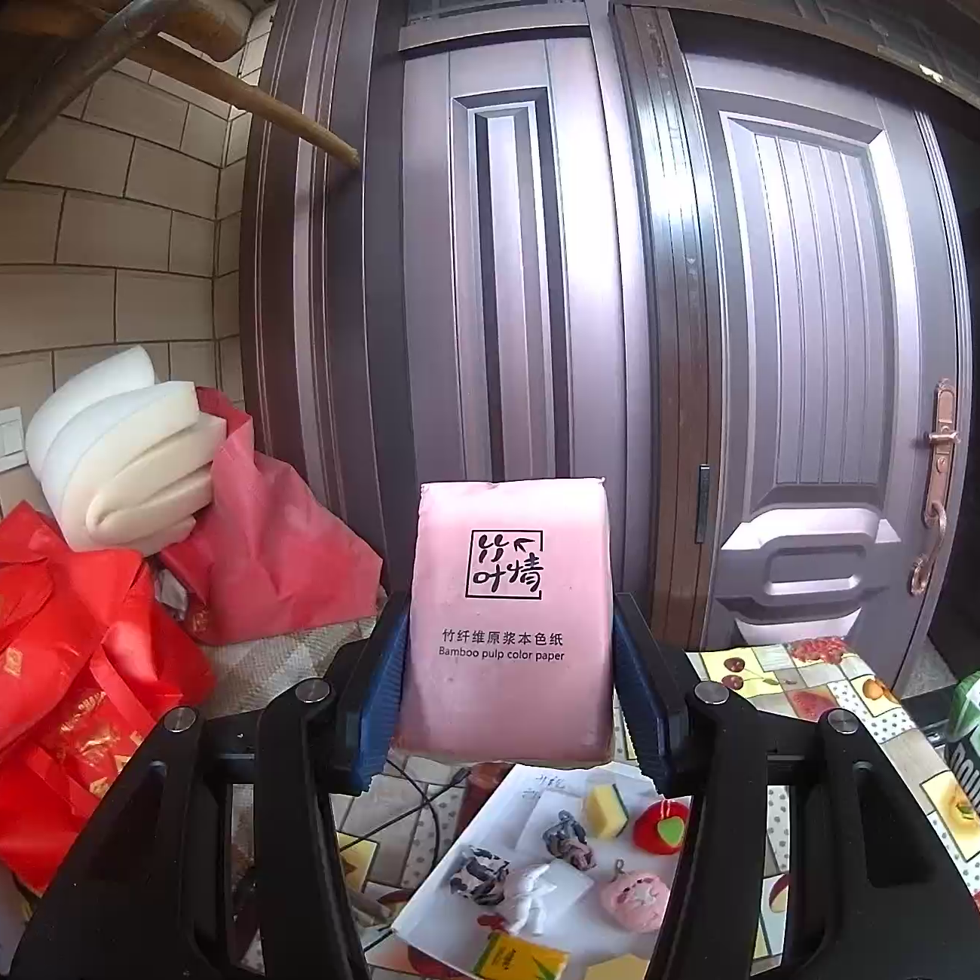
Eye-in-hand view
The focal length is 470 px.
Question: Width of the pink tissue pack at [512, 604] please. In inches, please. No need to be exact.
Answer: approx. 2 inches

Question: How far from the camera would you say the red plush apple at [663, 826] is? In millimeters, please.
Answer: approx. 369 millimeters

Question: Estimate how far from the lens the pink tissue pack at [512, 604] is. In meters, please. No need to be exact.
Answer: approx. 0.10 meters

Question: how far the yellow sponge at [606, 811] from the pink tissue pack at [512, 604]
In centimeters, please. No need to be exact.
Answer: approx. 45 centimeters

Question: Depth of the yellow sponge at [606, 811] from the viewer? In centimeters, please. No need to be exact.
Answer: approx. 41 centimeters

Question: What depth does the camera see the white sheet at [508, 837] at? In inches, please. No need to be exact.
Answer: approx. 16 inches

